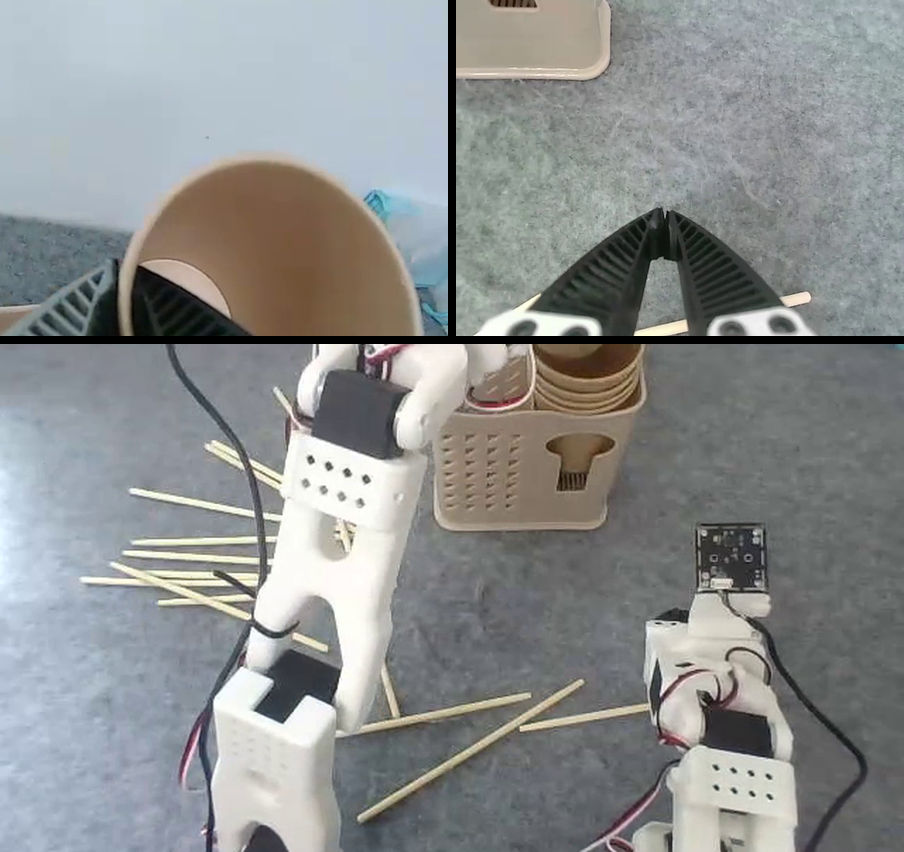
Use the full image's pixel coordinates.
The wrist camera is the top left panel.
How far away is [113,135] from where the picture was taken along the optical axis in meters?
0.405

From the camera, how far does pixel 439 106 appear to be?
503 millimetres

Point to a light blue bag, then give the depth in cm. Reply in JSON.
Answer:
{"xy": [432, 245], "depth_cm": 64.3}

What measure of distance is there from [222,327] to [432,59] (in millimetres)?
410

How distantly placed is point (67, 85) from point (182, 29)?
0.088m

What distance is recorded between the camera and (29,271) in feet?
1.289

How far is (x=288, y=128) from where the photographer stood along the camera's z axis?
46.2 centimetres

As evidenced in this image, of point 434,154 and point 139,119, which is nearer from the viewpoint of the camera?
point 139,119

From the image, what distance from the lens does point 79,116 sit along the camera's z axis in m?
0.381

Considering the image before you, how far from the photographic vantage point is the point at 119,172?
0.435 meters

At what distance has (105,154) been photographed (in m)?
0.416

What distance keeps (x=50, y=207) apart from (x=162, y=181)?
0.098 metres

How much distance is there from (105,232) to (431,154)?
0.334 m

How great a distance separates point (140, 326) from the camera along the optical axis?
0.379ft

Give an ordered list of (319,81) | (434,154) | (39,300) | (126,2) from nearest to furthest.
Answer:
(126,2) < (39,300) < (319,81) < (434,154)

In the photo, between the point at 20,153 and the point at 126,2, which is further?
the point at 20,153

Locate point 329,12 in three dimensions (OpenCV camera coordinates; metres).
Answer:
(0.074, -0.110, 0.388)

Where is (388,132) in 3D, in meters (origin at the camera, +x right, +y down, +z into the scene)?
(0.151, -0.032, 0.506)

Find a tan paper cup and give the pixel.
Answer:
(286, 286)
